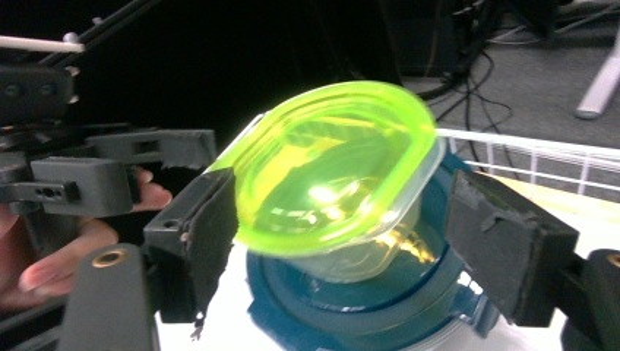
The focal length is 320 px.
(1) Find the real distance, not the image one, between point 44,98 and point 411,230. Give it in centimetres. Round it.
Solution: 24 cm.
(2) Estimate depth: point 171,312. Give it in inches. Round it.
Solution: 3 in.
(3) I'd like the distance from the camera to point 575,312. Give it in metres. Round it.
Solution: 0.06 m.
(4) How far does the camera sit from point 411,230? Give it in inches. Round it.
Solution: 7 in.
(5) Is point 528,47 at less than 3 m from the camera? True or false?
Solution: True.
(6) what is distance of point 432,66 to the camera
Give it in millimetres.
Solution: 1669 mm.
